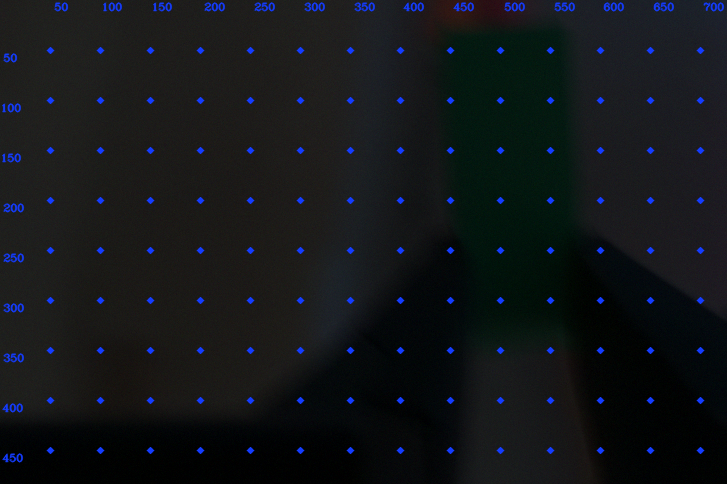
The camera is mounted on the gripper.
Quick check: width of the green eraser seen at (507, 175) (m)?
0.018 metres

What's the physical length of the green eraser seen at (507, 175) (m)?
0.044 metres

